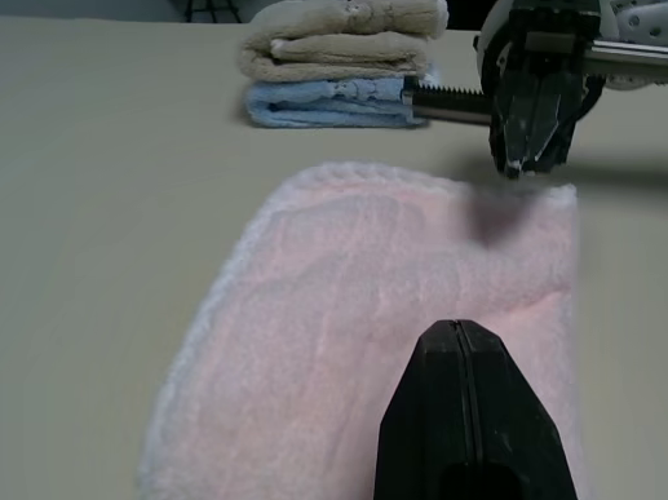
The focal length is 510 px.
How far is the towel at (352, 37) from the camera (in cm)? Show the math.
Real size ≈ 16.8 cm
Edges: (243, 45), (441, 31)
Size in the image = √((441 - 243)² + (45 - 31)²) = 198 px
Depth = focal length · real size / size in the image = 510 · 16.8 / 198 = 43.3 cm
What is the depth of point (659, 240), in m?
0.295
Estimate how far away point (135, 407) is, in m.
0.214
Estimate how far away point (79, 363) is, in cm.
23.5
